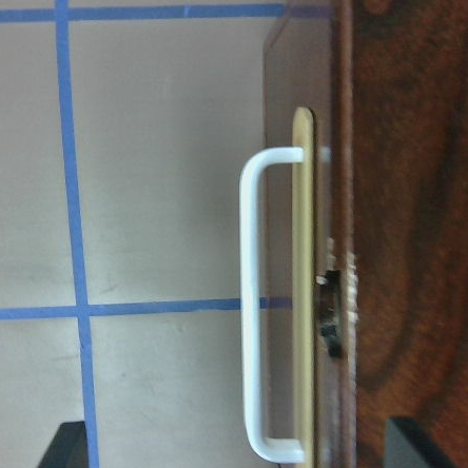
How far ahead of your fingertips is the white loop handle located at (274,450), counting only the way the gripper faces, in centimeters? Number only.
11.8
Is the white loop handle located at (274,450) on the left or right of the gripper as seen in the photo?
right
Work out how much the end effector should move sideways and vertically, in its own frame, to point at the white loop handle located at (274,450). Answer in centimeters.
right: 3.3, down: 7.1
